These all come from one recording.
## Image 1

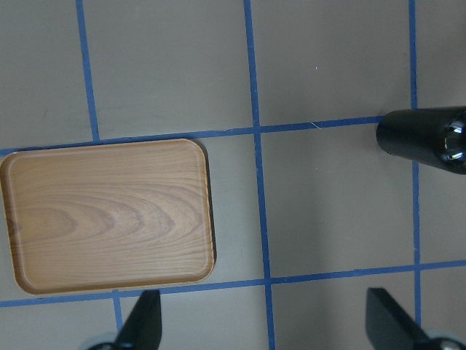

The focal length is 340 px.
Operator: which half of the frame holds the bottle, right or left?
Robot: Right.
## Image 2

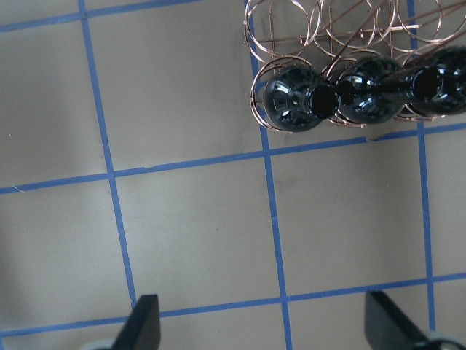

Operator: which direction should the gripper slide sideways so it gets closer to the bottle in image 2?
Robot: Right.
